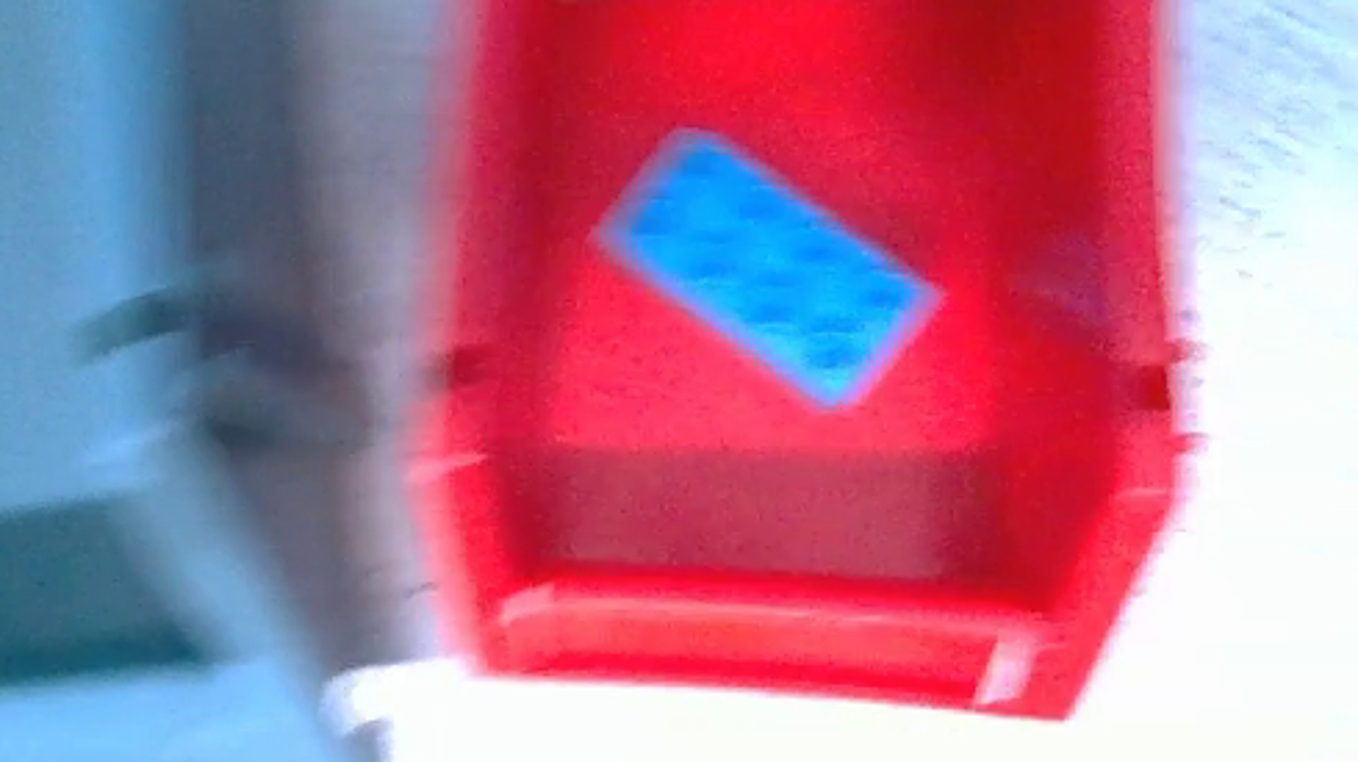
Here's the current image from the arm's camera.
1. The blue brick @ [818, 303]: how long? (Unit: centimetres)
about 6.7cm
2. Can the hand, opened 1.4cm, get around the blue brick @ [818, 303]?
no
